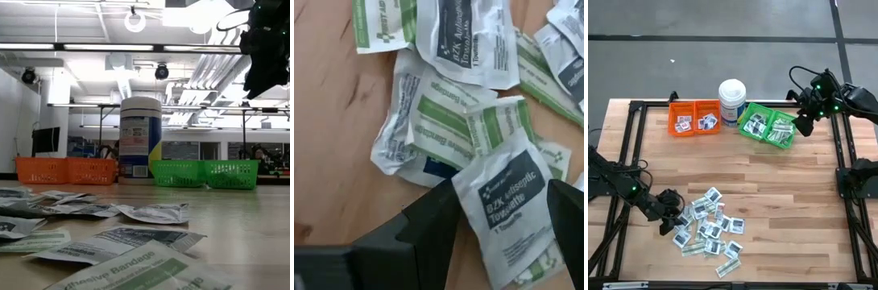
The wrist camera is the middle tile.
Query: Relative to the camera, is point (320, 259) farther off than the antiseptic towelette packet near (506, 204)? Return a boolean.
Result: false
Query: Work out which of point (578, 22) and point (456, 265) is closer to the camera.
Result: point (456, 265)
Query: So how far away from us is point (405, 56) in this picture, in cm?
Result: 10.6 cm
